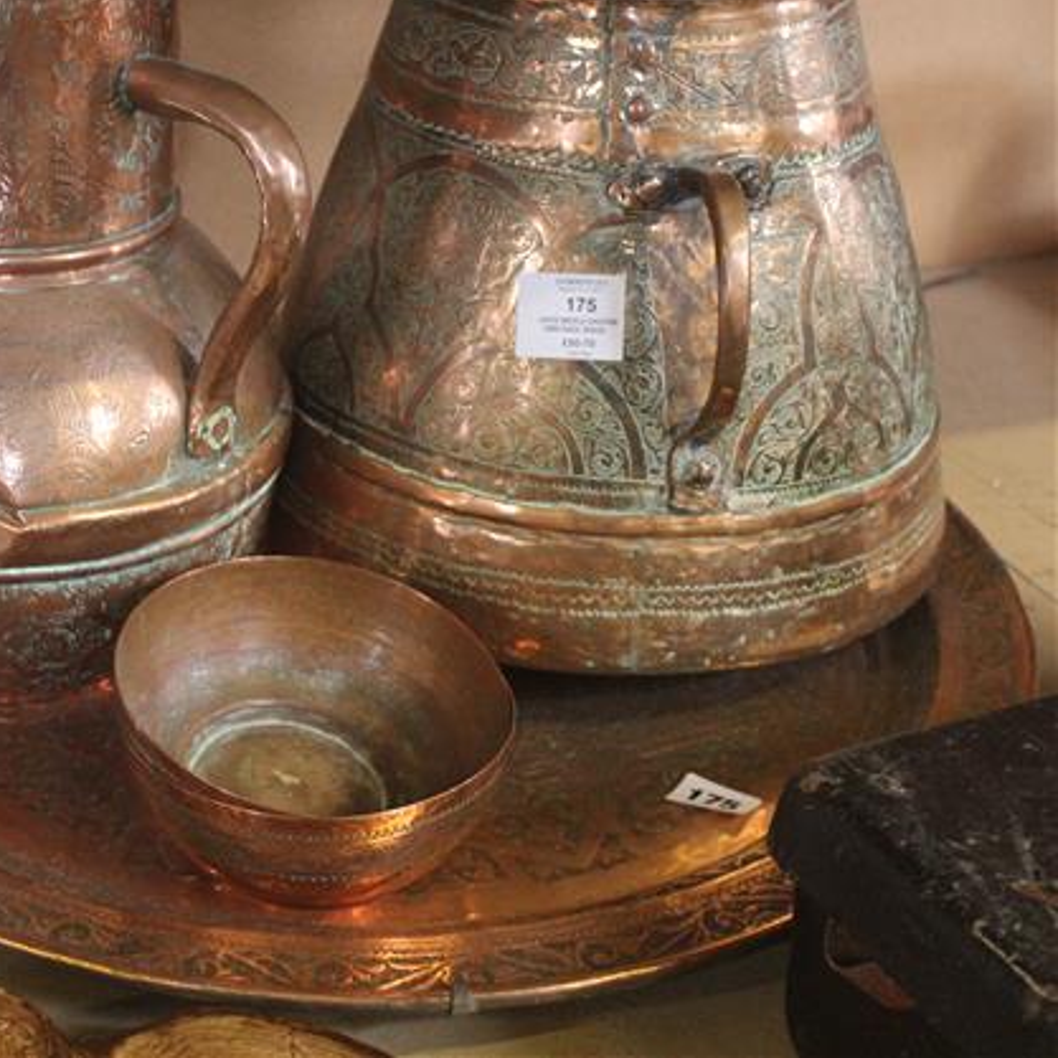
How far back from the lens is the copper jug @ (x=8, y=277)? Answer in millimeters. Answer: 1295 millimeters.
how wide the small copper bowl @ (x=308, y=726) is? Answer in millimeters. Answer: 166 millimeters.
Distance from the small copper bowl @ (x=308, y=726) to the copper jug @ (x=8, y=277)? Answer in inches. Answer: 9 inches.
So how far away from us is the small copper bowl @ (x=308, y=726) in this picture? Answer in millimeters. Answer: 1358 millimeters.
